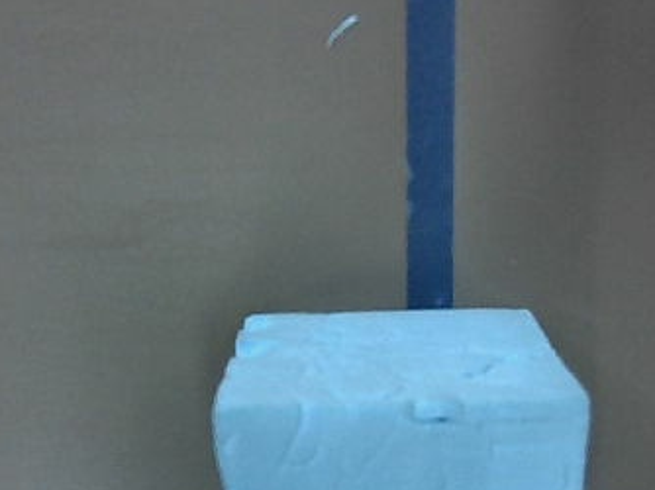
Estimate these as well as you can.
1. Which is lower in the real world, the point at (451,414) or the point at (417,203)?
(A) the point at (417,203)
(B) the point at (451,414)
A
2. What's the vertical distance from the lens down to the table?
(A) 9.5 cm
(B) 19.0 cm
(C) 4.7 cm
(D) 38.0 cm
B
